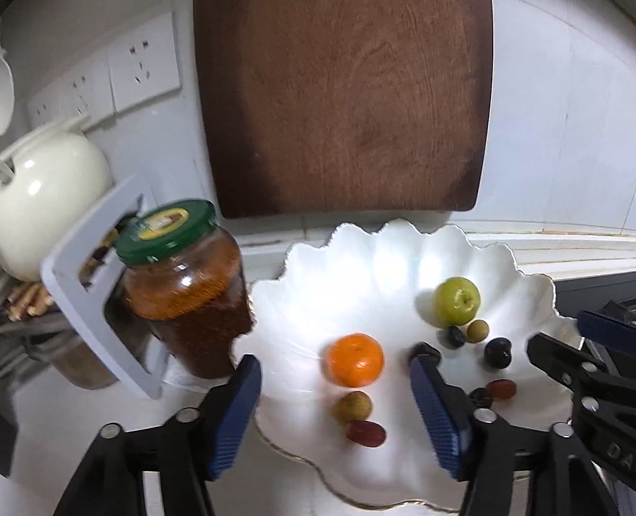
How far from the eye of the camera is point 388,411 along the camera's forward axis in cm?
19.5

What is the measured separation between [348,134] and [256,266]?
0.185 m

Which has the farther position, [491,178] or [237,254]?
[491,178]

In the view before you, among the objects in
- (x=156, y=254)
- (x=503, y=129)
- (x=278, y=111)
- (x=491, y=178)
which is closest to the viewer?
(x=156, y=254)

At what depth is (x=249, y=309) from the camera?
0.220 m

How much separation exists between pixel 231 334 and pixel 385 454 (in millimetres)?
149

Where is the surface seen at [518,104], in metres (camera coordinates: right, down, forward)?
(0.217, -0.180, 0.228)

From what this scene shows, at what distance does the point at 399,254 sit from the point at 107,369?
0.340 metres

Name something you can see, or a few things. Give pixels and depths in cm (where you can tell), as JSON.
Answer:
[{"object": "white scalloped plate", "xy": [385, 267], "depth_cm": 30.6}, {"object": "brown cutting board", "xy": [343, 90], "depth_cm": 21.5}, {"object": "green apple", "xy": [457, 300], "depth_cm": 23.4}, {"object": "orange mandarin", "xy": [354, 359], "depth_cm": 20.4}, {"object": "cream teapot", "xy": [40, 188]}, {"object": "grey rack", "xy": [92, 290], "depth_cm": 16.0}]

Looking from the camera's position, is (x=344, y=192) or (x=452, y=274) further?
(x=452, y=274)

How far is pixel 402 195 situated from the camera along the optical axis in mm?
268

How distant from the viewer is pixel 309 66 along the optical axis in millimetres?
202

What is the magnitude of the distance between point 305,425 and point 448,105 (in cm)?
28.7

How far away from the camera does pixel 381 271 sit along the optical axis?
0.305 m

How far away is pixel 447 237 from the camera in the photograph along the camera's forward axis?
295mm

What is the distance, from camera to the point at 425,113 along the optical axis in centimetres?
22.2

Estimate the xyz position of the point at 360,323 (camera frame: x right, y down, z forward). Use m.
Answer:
(0.041, 0.063, 0.270)

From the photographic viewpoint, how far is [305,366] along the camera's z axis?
0.741ft
